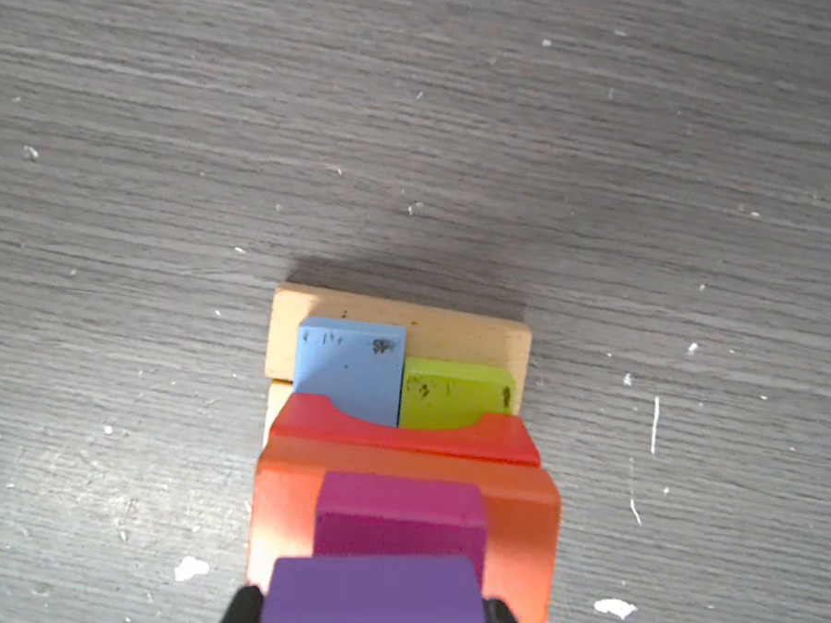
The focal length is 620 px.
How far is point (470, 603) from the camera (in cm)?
8.5
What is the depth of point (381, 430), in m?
0.14
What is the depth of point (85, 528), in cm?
20.1
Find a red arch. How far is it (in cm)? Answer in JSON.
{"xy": [407, 436], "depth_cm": 14.0}
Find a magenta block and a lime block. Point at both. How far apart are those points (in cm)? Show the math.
Magenta block: pixel (402, 515), depth ≈ 10.6 cm
Lime block: pixel (455, 390), depth ≈ 16.4 cm
Gap in the image plane ≈ 1.7 cm
Depth gap = 16.4 − 10.6 = 5.8 cm
Total distance = √(gap in the image plane² + depth gap²) = √(1.7² + 5.8²) = 6.0 cm
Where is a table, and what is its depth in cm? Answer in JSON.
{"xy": [792, 96], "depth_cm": 18.3}
